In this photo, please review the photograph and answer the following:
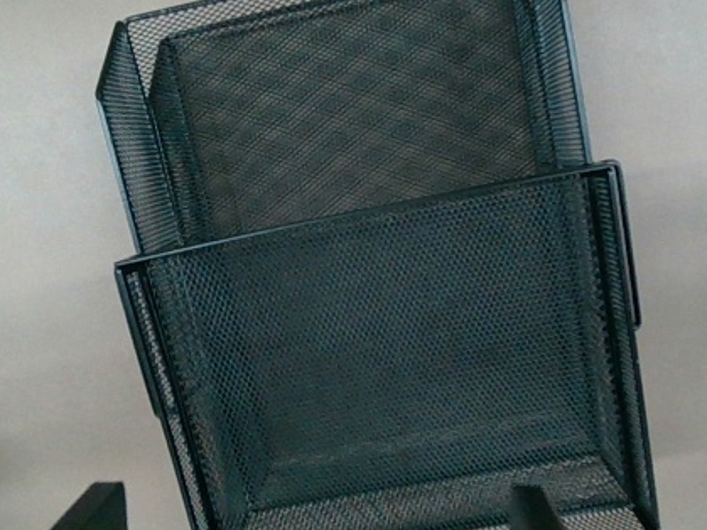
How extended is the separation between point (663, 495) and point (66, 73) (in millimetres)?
538

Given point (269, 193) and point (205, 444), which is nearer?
point (205, 444)

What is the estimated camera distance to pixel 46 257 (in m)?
0.485

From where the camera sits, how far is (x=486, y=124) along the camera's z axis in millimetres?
450

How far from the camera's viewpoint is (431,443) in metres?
0.482

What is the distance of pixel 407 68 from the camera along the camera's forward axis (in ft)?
1.465

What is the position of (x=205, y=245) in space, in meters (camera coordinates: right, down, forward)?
(-0.073, -0.010, 0.324)

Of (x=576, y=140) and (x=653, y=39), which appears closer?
(x=576, y=140)

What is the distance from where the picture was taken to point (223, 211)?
47.1 centimetres

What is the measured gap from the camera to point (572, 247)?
1.317 ft

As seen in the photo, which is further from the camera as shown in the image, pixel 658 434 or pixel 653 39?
pixel 658 434

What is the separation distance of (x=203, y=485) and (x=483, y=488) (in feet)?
0.578

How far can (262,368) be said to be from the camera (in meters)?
0.486

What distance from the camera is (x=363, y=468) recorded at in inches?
18.97

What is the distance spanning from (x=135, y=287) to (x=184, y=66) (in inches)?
7.46

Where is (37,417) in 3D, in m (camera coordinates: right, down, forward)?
(-0.244, 0.118, 0.507)

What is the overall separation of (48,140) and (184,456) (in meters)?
0.258
